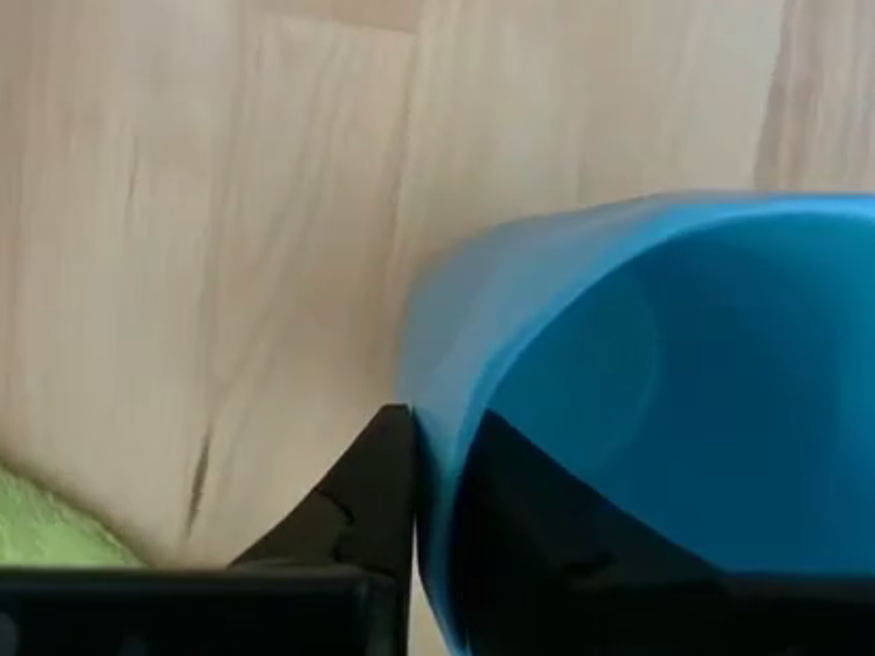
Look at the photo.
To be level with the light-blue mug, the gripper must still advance 30 mm.
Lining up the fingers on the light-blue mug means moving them 68 mm to the right and 3 mm up.
